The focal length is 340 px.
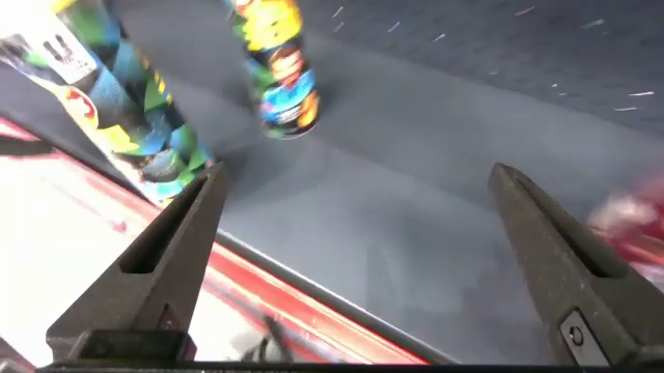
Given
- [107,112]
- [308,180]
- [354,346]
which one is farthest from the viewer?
[308,180]

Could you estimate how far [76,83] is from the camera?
0.172 m

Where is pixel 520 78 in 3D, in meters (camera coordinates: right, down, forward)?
(0.204, -0.117, 0.367)

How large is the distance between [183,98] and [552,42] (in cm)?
40.0

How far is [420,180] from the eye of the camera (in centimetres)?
32.7

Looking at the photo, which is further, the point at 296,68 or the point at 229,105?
the point at 229,105

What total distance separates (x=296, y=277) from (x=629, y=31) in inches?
13.75

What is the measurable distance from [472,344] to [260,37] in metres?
0.277

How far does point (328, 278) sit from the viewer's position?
0.930 feet

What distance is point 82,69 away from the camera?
0.554ft

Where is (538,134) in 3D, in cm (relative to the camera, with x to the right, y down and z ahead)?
(21.3, -5.4, 34.8)

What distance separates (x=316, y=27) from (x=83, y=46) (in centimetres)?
33.1

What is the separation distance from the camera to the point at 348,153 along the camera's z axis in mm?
349

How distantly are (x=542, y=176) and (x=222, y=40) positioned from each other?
42.0 cm

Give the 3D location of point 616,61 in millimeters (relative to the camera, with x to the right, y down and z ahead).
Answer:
(261, -114, 311)

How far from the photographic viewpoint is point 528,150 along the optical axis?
0.338 meters

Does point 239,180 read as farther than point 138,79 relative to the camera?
Yes

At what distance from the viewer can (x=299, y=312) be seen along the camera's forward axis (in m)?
0.284

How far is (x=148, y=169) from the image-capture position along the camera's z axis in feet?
0.785

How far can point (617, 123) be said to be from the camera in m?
0.350

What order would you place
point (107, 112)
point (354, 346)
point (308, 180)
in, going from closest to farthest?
point (107, 112) < point (354, 346) < point (308, 180)

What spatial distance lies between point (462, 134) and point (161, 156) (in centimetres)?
28.1
